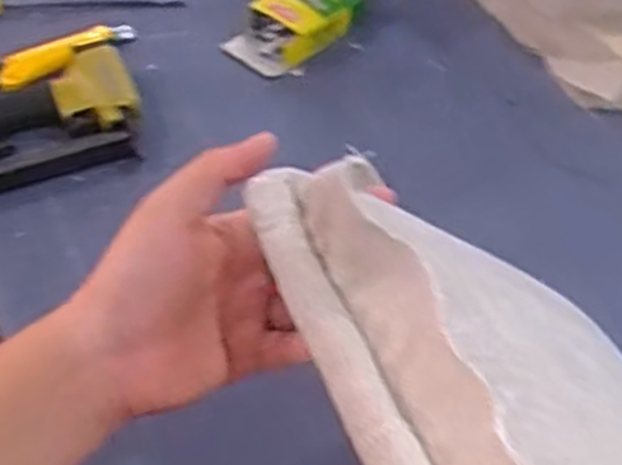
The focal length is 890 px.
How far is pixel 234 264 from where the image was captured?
46.9 centimetres

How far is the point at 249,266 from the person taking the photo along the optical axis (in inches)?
18.79

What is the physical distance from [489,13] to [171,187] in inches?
28.50

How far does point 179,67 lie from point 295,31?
0.138 m

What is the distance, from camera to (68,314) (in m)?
0.428

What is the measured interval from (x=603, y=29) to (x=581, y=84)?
6.2cm

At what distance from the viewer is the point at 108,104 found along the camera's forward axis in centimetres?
82.0

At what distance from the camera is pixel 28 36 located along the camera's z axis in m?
0.925

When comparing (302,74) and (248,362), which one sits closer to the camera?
(248,362)

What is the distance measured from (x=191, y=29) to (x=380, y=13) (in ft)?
0.718

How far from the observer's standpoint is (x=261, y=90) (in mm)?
916

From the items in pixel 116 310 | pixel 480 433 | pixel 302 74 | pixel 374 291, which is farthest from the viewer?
pixel 302 74

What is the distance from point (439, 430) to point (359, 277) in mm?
72

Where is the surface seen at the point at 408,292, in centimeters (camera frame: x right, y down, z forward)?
(3.9, 2.4, 35.6)

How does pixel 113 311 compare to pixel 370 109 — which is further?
pixel 370 109

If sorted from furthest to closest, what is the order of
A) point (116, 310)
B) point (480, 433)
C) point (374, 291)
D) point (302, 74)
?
1. point (302, 74)
2. point (116, 310)
3. point (374, 291)
4. point (480, 433)

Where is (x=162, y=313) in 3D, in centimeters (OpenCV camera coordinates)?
(-7.1, 3.9, 42.7)

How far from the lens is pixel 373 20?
1017mm

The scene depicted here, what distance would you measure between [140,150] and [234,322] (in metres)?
0.390

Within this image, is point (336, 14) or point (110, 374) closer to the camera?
point (110, 374)

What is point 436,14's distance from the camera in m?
0.998

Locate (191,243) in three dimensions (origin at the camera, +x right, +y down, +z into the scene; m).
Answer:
(-0.059, 0.005, 0.443)

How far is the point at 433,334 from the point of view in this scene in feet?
1.109
